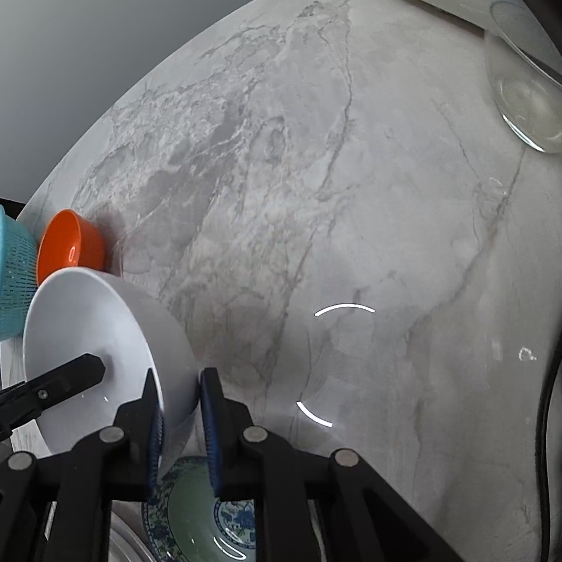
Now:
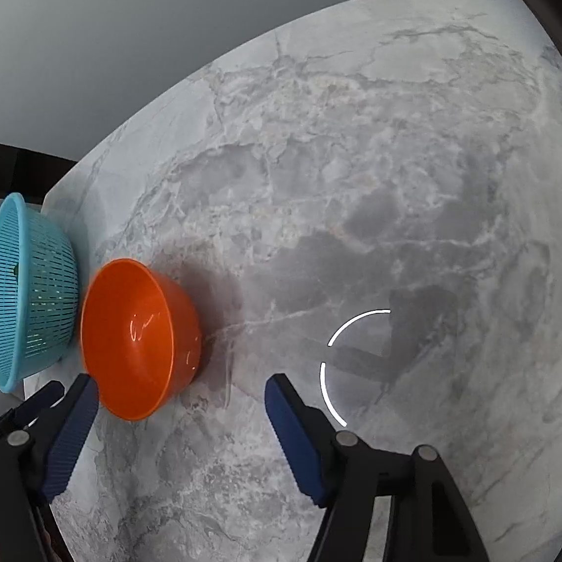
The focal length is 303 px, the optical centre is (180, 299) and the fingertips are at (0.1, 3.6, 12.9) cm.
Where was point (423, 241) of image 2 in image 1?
[204, 151]
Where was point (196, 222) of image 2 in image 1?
[103, 193]
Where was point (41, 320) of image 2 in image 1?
[11, 293]
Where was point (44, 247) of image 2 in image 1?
[16, 243]
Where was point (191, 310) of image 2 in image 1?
[99, 237]
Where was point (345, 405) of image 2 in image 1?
[180, 249]
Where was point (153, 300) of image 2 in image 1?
[76, 233]
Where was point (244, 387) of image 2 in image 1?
[130, 269]
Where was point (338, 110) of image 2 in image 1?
[167, 110]
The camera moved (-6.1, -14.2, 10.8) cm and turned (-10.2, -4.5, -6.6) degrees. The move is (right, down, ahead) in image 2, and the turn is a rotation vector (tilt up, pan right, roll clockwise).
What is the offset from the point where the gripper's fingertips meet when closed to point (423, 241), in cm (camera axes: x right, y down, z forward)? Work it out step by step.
Match in image 1: (204, 151)
Lens distortion: too large to triangulate
Depth by eye ≈ 11.1 cm
Right of the camera ≈ 11.9 cm
Down from the camera ≈ -2.8 cm
From the fingertips = (right, down, depth) - fingertips = (11.9, -2.8, 11.1) - (0.1, 3.6, 12.9) = (11.8, -6.4, -1.8) cm
Between the fingers? no
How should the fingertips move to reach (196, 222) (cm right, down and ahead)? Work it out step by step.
Match in image 1: (103, 193)
Lens distortion: too large to triangulate
Depth by eye ≈ 21.7 cm
Right of the camera = (x - centre x) * depth / focal length = (196 - 180) * 21.7 / 303 = 1.1 cm
Down from the camera = (y - centre y) * depth / focal length = (222 - 299) * 21.7 / 303 = -5.5 cm
From the fingertips = (right, down, depth) - fingertips = (1.1, -5.5, 21.7) - (0.1, 3.6, 12.9) = (1.0, -9.1, 8.8) cm
Between the fingers? no
